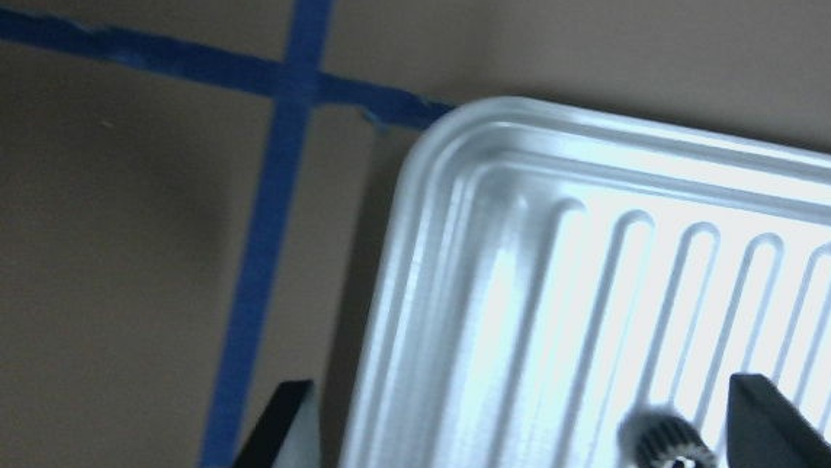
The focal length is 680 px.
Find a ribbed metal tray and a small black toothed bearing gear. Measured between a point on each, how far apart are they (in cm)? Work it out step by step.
Ribbed metal tray: pixel (586, 266), depth ≈ 19.3 cm
Small black toothed bearing gear: pixel (676, 462), depth ≈ 20.6 cm
Offset in the image plane ≈ 6.9 cm
Depth offset = 20.6 − 19.3 = 1.3 cm
Straight-line distance = √(offset in the image plane² + depth offset²) = √(6.9² + 1.3²) = 7.0 cm
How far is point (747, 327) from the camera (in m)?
0.202
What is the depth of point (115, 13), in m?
0.173
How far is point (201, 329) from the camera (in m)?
0.190
